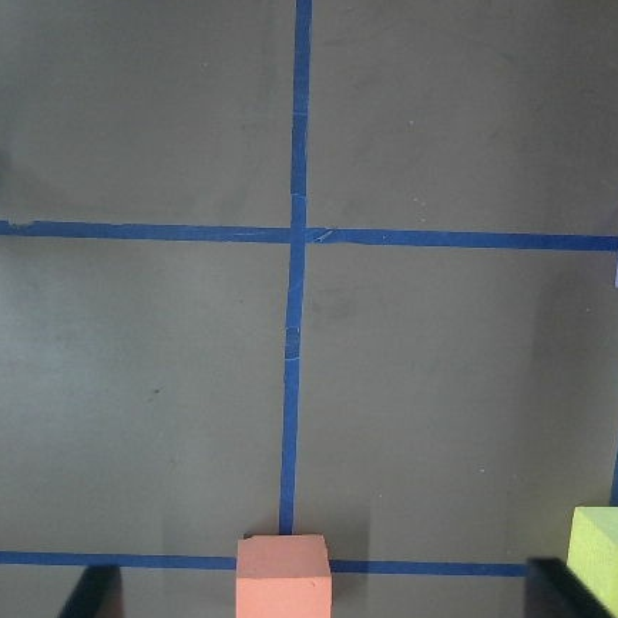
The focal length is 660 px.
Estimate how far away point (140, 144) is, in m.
0.42
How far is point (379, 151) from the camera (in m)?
0.42
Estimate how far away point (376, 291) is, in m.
0.44
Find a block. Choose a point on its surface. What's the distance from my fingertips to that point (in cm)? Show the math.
Where the fingertips would meet: pixel (320, 577), depth ≈ 16.0 cm
Block: pixel (282, 571), depth ≈ 42.0 cm
Forward = object depth − fingertip depth = 42.0 − 16.0 = 26.0 cm
Right of the fingertips ≈ -0.4 cm
Down from the fingertips ≈ 9.0 cm
Straight-line distance = √(forward² + right² + down²) = √(26.0² + (-0.4)² + 9.0²) = 27.5 cm
